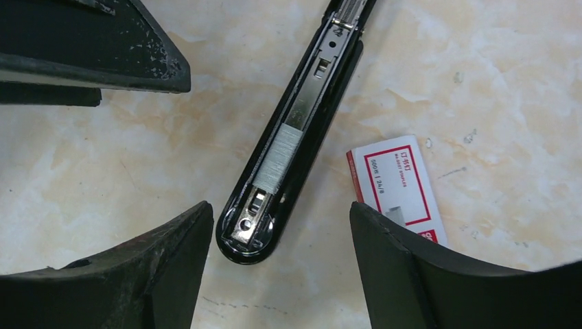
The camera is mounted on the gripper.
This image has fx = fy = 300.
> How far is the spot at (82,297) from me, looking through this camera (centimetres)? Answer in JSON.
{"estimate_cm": 5.4}
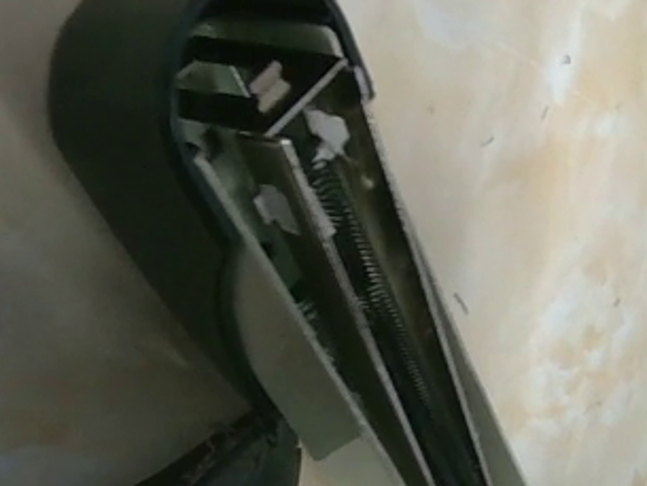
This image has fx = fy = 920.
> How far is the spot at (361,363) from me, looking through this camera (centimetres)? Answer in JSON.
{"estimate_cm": 12.8}
